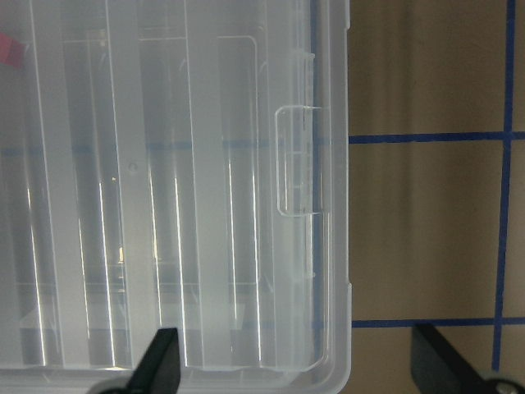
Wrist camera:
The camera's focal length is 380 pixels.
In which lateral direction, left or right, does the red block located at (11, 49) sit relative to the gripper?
left
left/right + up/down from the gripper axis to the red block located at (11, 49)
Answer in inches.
left 8.9, then up 6.4
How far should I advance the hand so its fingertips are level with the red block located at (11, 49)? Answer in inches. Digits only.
7.0
